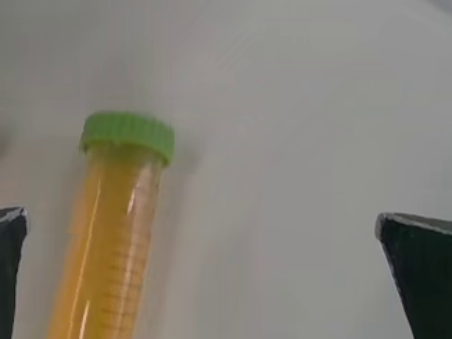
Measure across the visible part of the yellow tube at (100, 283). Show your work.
True span ≈ 2.8 cm
Opposite edges: (63, 276), (141, 292)
Span in pixels = √((141 − 63)² + (292 − 276)²) = 80 px
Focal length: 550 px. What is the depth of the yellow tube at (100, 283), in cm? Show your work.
Depth = focal length × true span / span in pixels = 550 × 2.8 / 80 = 19.2 cm
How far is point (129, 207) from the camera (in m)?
0.192
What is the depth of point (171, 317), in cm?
20.4
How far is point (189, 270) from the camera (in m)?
0.210
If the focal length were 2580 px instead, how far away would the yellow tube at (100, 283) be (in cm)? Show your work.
Depth = focal length × true span / span in pixels = 2580 × 2.8 / 80 = 90.3 cm
